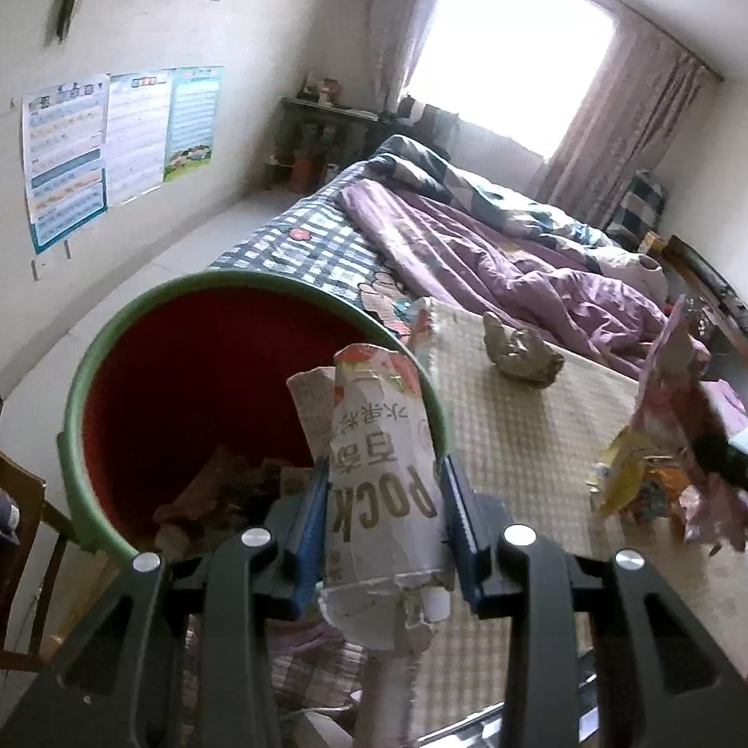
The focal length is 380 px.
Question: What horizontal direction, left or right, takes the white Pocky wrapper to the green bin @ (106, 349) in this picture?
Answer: Left

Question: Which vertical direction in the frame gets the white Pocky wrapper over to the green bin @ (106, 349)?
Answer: Up

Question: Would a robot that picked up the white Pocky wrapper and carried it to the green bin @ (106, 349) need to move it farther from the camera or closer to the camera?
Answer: Farther

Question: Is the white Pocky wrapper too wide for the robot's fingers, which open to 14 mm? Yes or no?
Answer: Yes

